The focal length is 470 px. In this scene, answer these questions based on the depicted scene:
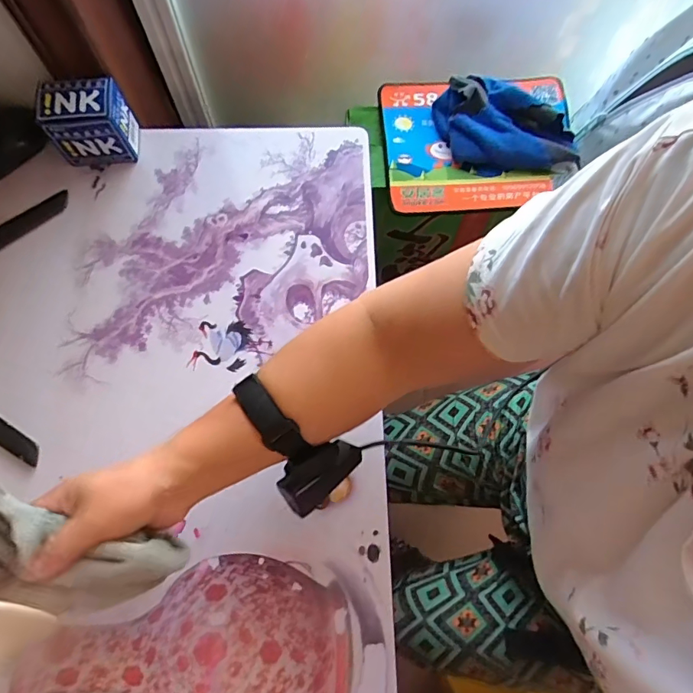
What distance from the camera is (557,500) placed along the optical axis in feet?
1.066

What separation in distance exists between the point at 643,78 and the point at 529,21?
17.2cm

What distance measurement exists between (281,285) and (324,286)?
0.046m

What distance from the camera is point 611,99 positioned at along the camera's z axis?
62.0 cm

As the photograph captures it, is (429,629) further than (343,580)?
Yes

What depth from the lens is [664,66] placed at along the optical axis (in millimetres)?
563

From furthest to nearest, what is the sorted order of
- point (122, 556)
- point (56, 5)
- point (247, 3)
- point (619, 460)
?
point (247, 3) > point (56, 5) > point (122, 556) > point (619, 460)

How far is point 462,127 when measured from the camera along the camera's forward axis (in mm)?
610

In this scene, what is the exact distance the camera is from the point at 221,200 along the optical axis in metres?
0.519

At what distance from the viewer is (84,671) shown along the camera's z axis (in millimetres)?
401

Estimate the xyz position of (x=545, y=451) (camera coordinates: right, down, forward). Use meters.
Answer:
(0.141, 0.075, 0.333)

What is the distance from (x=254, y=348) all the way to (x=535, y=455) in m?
0.279

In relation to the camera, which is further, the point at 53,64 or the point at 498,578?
the point at 498,578

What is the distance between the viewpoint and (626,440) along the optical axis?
0.253 m

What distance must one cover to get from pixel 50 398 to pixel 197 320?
157 millimetres

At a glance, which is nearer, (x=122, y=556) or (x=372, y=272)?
(x=122, y=556)

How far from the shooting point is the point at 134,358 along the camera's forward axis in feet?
1.546

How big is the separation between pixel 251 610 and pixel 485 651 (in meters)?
0.329

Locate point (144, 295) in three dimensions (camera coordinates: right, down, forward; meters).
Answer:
(-0.211, -0.053, 0.488)

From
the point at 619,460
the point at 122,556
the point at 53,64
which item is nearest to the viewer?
the point at 619,460

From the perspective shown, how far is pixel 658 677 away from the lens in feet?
0.770

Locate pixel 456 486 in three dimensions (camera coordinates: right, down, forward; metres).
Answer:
(0.150, 0.192, 0.640)

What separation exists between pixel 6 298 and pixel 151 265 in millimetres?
147
